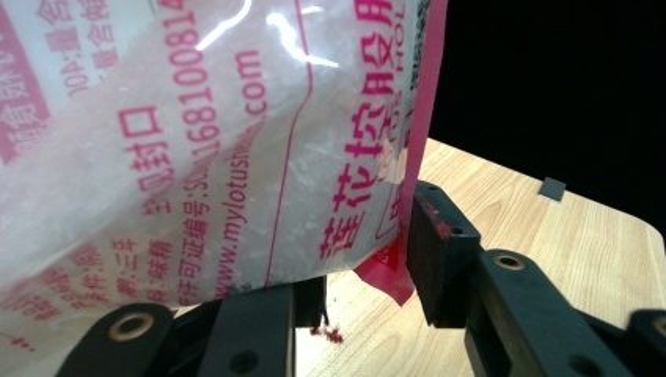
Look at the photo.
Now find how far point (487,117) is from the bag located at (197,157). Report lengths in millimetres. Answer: ~546 mm
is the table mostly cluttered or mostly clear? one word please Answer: clear
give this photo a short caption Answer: robot gripper with a printed plastic bag
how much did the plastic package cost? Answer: can't tell from the photo
